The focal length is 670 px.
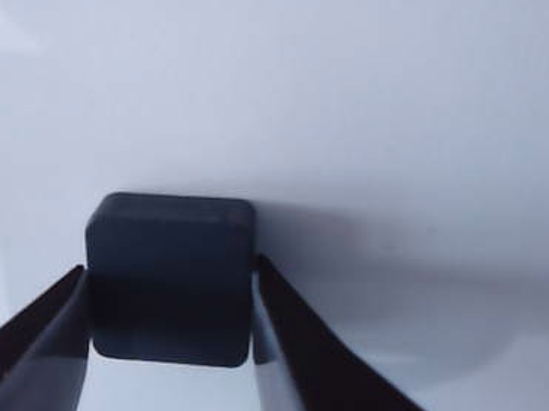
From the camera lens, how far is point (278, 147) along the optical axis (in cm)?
12.7

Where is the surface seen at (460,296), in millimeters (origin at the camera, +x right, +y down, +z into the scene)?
(37, 18, 140)

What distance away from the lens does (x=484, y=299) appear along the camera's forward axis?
14.0 centimetres

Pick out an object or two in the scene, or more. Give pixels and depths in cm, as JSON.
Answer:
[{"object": "cube", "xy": [172, 275], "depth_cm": 12.4}]

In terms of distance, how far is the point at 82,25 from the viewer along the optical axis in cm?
11.7

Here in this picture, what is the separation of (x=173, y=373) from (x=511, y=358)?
0.071m

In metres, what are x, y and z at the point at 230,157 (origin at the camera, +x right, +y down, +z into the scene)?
(-0.008, -0.009, 0.128)

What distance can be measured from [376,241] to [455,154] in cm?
2.2

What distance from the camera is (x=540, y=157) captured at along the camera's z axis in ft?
0.416

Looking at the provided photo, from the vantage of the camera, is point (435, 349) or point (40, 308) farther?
point (435, 349)

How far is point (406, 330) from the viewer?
0.470ft

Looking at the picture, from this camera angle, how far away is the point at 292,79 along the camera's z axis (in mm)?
121

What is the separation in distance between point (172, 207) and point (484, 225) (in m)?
0.059

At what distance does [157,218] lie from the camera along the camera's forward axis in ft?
0.399

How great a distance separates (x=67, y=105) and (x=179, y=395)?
0.070 meters

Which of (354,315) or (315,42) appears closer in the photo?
(315,42)

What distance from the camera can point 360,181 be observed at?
12.9 centimetres
